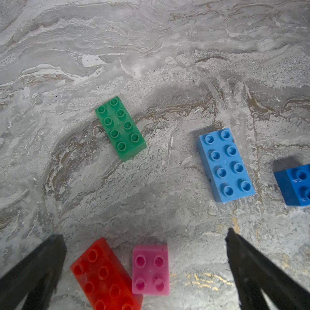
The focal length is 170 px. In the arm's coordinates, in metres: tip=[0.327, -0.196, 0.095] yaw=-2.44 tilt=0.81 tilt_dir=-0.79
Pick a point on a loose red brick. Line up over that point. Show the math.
Loose red brick: pixel (102, 276)
Where the gripper would land: (153, 229)
Offset right in the image: about -0.043 m
Offset up in the image: about -0.033 m
Image right, in the arm's axes = (cos(yaw), sin(yaw)) = (cos(-2.44), sin(-2.44)) = (-0.764, -0.645)
Image up, in the arm's axes = (-sin(yaw), cos(yaw)) = (0.645, -0.764)
Move = offset right * image right + offset up * image up = -0.043 * (-0.764, -0.645) + (-0.033) * (0.645, -0.764) = (0.012, 0.053) m
Target = tip + move = (0.327, -0.196) + (0.012, 0.053) = (0.339, -0.143) m
Distance to move = sqrt(0.012^2 + 0.053^2) = 0.054 m
Already lined up (within 0.02 m)? 0.054 >= 0.02, so no
